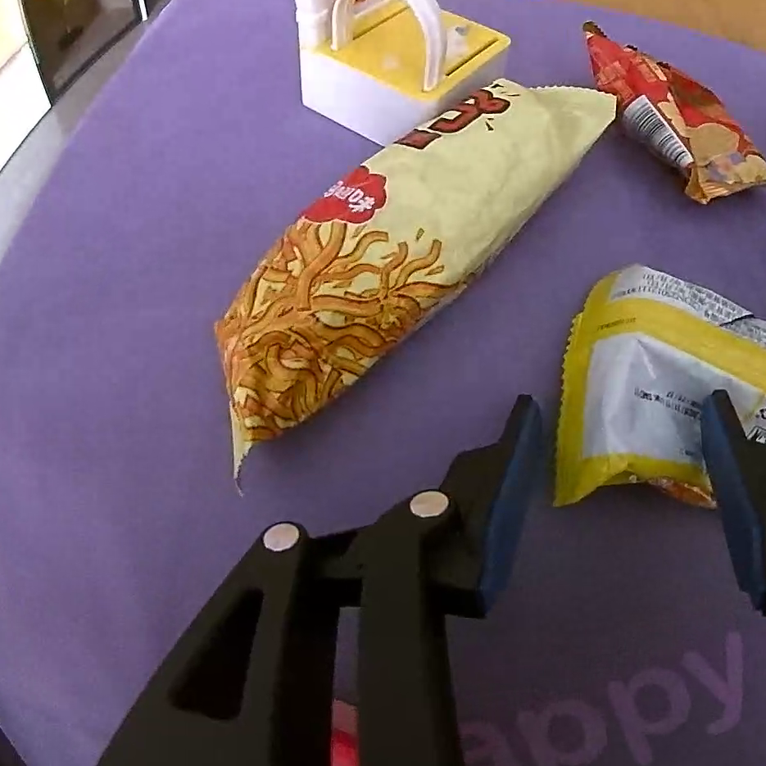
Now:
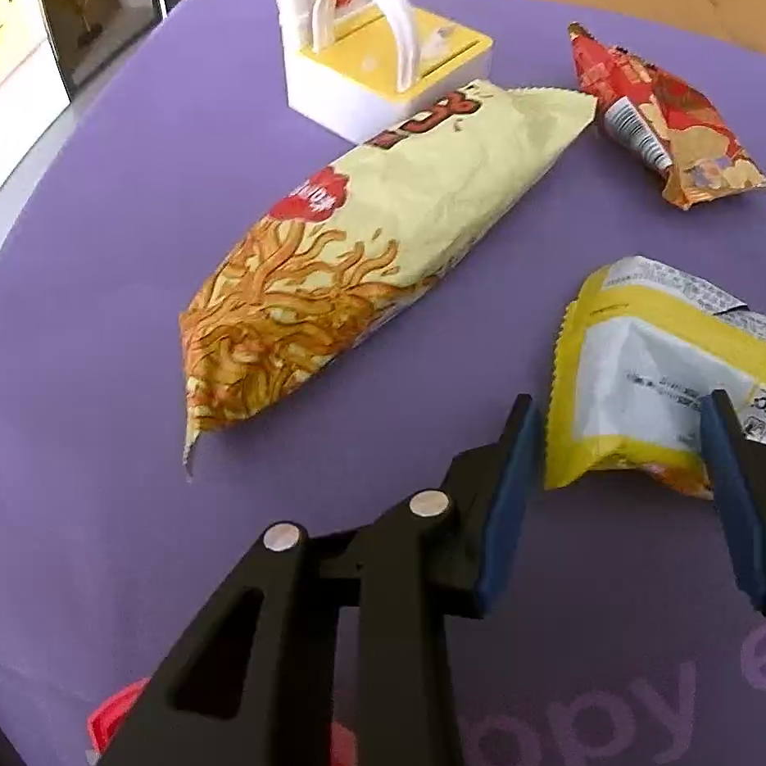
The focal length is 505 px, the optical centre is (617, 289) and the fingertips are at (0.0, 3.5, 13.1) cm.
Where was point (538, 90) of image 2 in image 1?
[559, 89]
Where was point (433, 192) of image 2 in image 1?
[472, 190]
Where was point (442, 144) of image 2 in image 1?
[476, 143]
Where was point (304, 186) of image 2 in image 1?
[339, 186]
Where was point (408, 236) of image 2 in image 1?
[451, 235]
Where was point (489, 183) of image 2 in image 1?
[524, 181]
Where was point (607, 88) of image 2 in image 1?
[624, 87]
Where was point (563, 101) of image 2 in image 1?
[584, 100]
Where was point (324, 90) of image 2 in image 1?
[344, 89]
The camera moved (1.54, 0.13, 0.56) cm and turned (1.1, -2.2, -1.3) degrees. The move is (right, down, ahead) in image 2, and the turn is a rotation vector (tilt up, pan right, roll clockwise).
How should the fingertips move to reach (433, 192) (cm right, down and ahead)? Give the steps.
Same point in image 1: (472, 190)
Lens distortion: too large to triangulate
Estimated depth ≈ 12.5 cm
Right of the camera ≈ -4.8 cm
Down from the camera ≈ -2.6 cm
Offset = (right, down, depth) - fingertips = (-4.8, -2.6, 12.5) - (0.0, 3.5, 13.1) = (-4.8, -6.1, -0.6) cm
Is that point where the fingertips would close? no
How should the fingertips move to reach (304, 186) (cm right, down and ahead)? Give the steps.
Same point in image 1: (339, 186)
Lens distortion: too large to triangulate
Estimated depth ≈ 11.3 cm
Right of the camera ≈ -8.3 cm
Down from the camera ≈ -2.7 cm
Offset = (right, down, depth) - fingertips = (-8.3, -2.7, 11.3) - (0.0, 3.5, 13.1) = (-8.3, -6.2, -1.8) cm
Is that point where the fingertips would close? no
